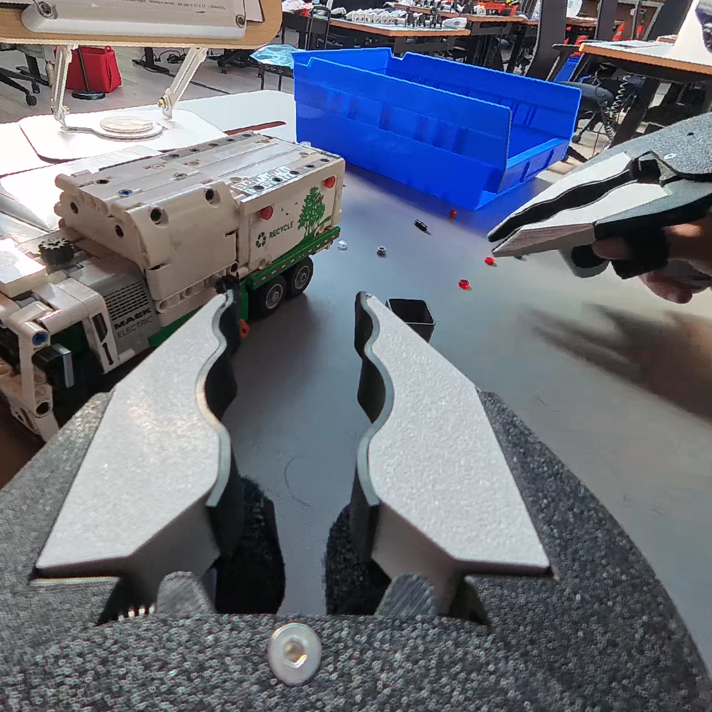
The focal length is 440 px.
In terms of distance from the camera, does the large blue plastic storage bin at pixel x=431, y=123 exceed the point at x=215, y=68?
No.
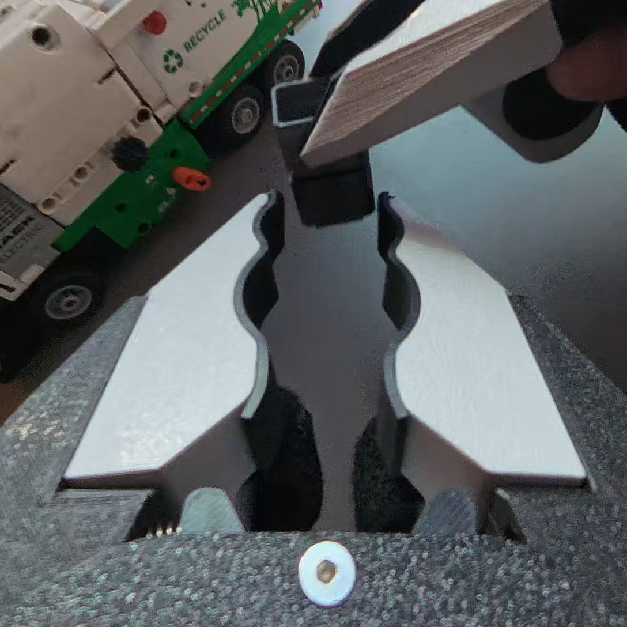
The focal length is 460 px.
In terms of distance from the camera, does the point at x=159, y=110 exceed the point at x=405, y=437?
Yes.
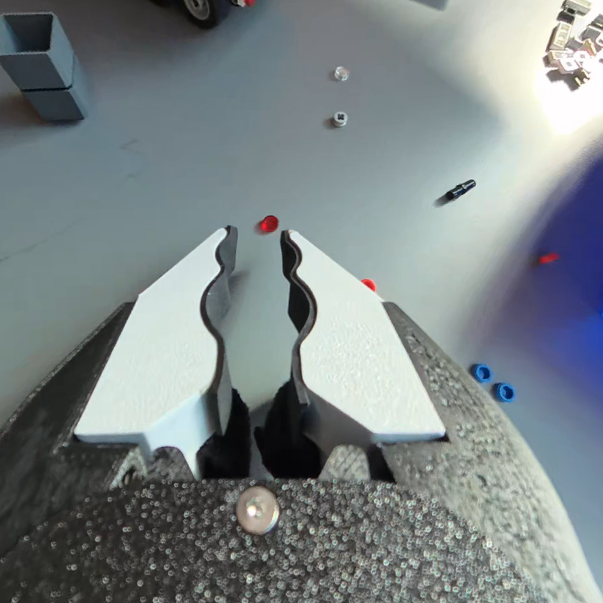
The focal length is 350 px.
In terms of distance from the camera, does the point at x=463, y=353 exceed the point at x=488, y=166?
No.
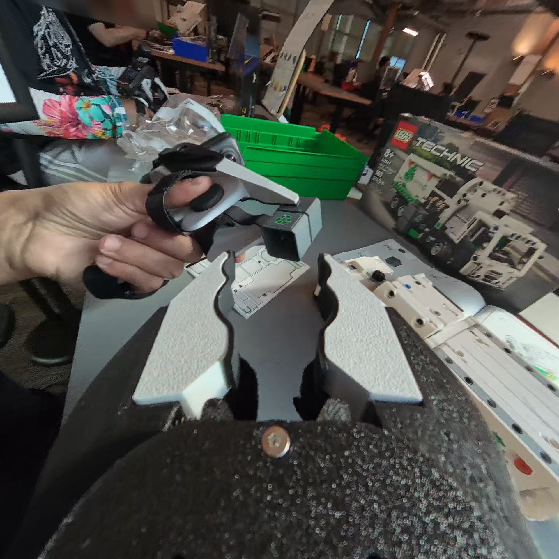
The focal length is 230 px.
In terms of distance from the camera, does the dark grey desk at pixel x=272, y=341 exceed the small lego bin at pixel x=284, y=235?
Yes.
